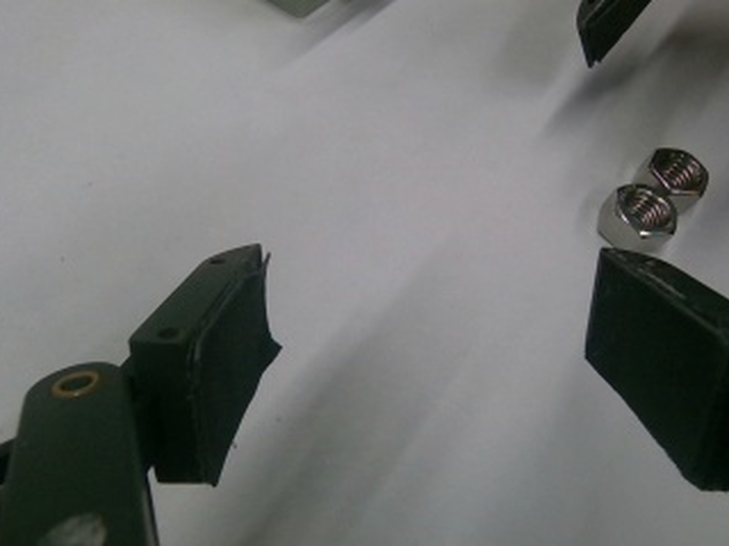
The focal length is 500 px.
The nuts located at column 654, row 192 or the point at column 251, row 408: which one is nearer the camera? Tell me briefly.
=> The closer one is the point at column 251, row 408.
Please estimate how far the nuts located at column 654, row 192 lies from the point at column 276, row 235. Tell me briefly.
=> Roughly 12 cm in a straight line.
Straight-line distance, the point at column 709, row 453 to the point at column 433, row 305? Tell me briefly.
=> Best guess: 9 cm.
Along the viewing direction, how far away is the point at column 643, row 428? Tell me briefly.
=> I'd estimate 14 cm.
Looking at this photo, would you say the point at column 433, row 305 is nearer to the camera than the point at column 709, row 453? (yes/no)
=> no
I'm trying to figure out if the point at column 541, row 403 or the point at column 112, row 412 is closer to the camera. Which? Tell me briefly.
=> The nearer one is the point at column 112, row 412.
